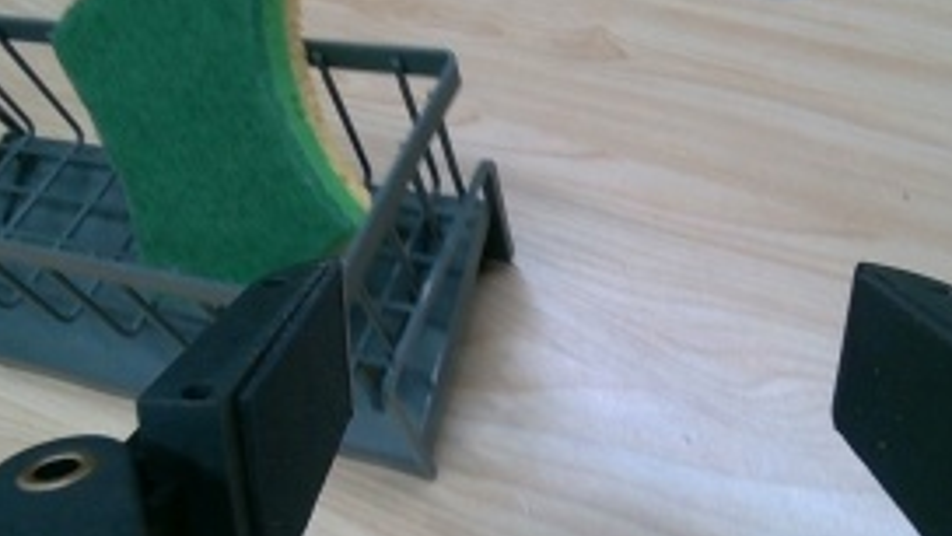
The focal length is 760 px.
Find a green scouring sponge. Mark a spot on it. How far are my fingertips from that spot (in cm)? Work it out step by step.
Where the fingertips would meet: at (590, 327), depth ≈ 11.2 cm
Green scouring sponge: at (180, 47), depth ≈ 21.3 cm
Ahead = object depth - fingertip depth = 21.3 - 11.2 = 10.1 cm
Right of the fingertips ≈ -10.8 cm
Down from the fingertips ≈ -7.3 cm
Straight-line distance = √(ahead² + right² + down²) = √(10.1² + (-10.8)² + (-7.3)²) = 16.5 cm
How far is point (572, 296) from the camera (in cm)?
29.0
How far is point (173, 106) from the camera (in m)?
0.217
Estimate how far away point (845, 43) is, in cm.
34.8
